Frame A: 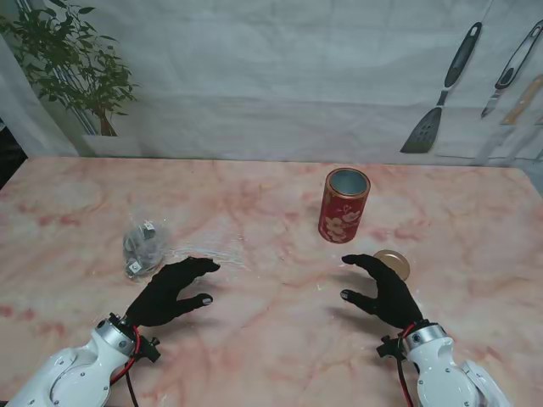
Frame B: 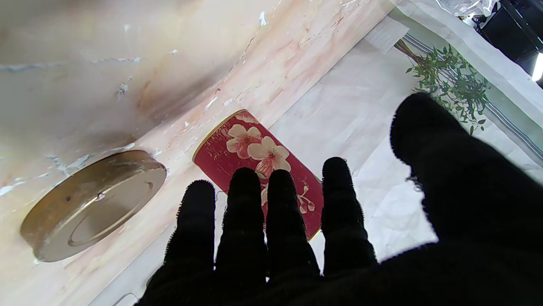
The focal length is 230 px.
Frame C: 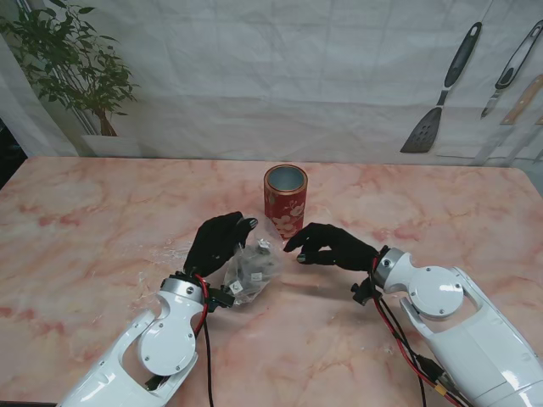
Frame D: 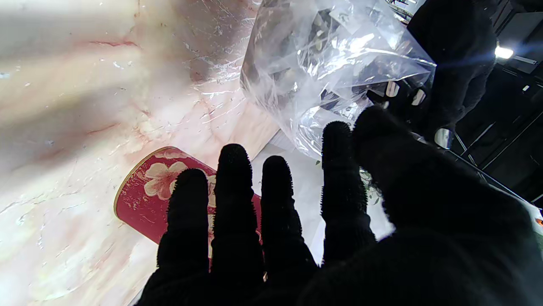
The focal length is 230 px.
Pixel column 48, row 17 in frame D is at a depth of 12.1 cm.
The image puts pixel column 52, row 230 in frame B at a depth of 12.5 cm.
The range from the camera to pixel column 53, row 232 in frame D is 19.0 cm.
